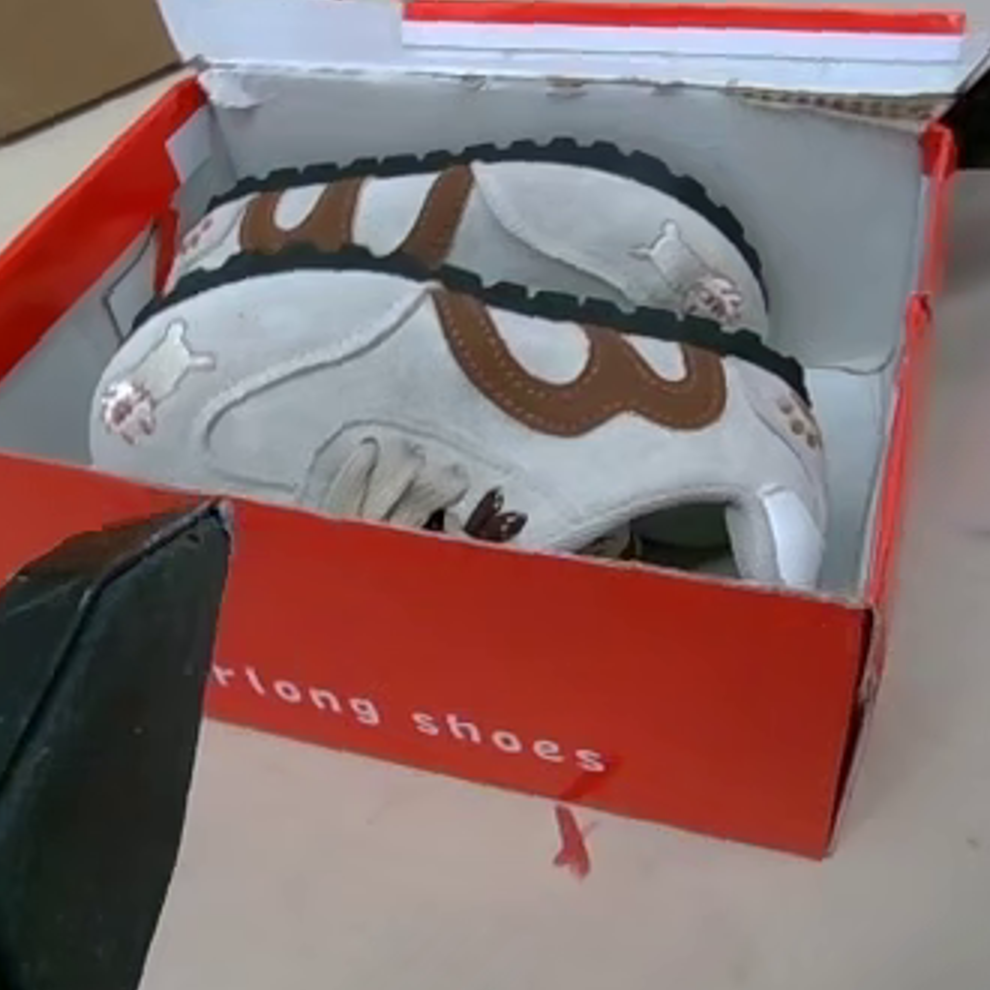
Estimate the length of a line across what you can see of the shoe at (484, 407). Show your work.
True size ≈ 14.8 cm
Edge pixels: (125, 345), (823, 466)
Size in pixels = √((823 − 125)² + (466 − 345)²) = 708 px
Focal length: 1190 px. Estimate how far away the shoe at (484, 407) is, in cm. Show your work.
Depth = focal length × true size ÷ size in pixels = 1190 × 14.8 ÷ 708 = 24.9 cm
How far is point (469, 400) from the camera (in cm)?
23.9
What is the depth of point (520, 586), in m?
0.20
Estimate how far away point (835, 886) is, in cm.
22.7
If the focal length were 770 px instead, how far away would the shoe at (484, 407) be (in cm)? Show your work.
Depth = focal length × true size ÷ size in pixels = 770 × 14.8 ÷ 708 = 16.1 cm
